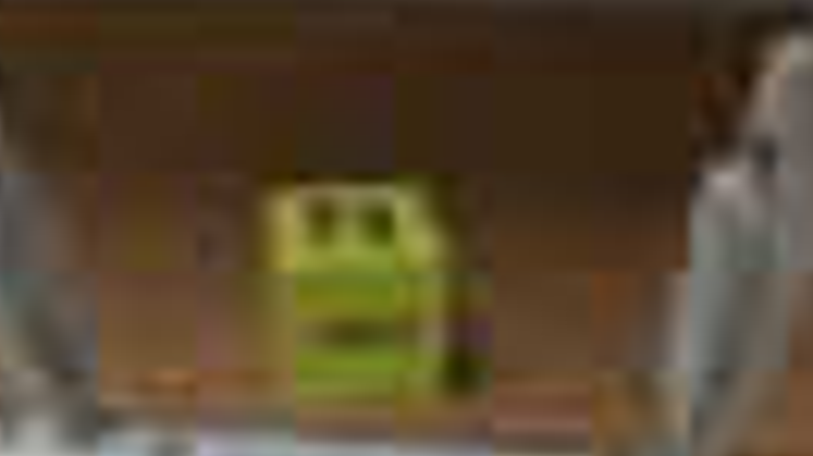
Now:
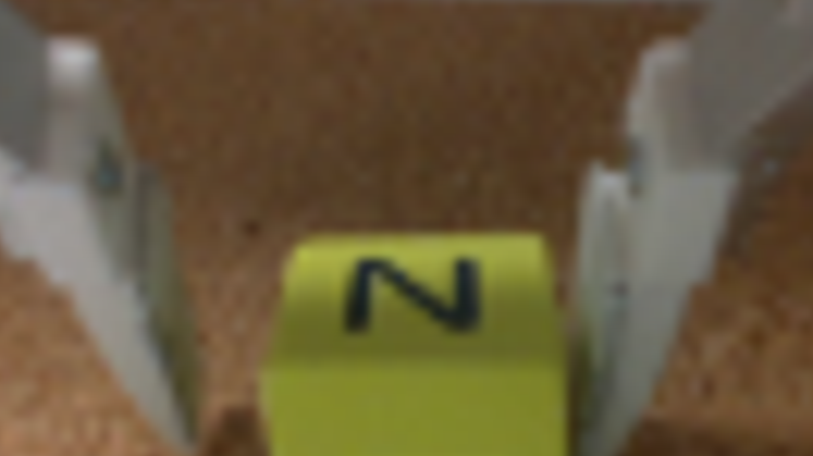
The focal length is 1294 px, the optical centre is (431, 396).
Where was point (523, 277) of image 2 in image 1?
[411, 212]
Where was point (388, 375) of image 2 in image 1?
[347, 270]
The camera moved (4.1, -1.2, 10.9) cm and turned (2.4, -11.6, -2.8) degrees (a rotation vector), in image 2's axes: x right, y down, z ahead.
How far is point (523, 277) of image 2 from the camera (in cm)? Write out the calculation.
Match in image 1: (411, 212)
Lens distortion: small
Without the rotation = (411, 212) rotated by (-2.4, 11.6, 2.8) degrees = (683, 270)
Parallax in x = 683 - 523 = 160 px
Pixels from centre = 683 - 431 = 252 px
Depth = (focal length * move right - pixels from centre * move ahead) / parallax = (1294 * 4.1 - 252 * 10.9) / 160 = (5305.4 - 2746.8) / 160 = 2558.6 / 160 = 16.0 cm
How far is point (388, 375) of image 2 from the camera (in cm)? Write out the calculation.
Match in image 1: (347, 270)
Lens distortion: small
Without the rotation = (347, 270) rotated by (-2.4, 11.6, 2.8) degrees = (615, 326)
Parallax in x = 615 - 388 = 227 px
Pixels from centre = 615 - 431 = 184 px
Depth = (focal length * move right - pixels from centre * move ahead) / parallax = (1294 * 4.1 - 184 * 10.9) / 227 = (5305.4 - 2005.6) / 227 = 3299.8 / 227 = 14.5 cm
